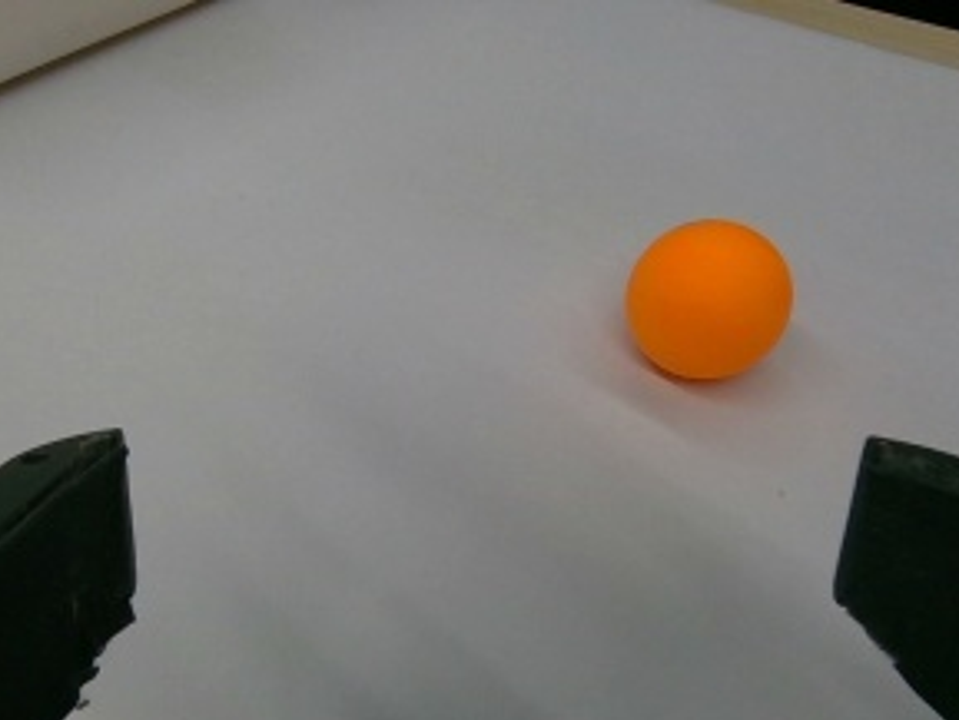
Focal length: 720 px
### What's the ball at (x=711, y=300)'s width, in inches? Use a full sentence.
The real-world width of the ball at (x=711, y=300) is close to 1.5 inches.

### How far into the scene is the ball at (x=711, y=300), counting from the camera, in inches? Use a full sentence.
The image puts the ball at (x=711, y=300) at a depth of 6.8 inches.

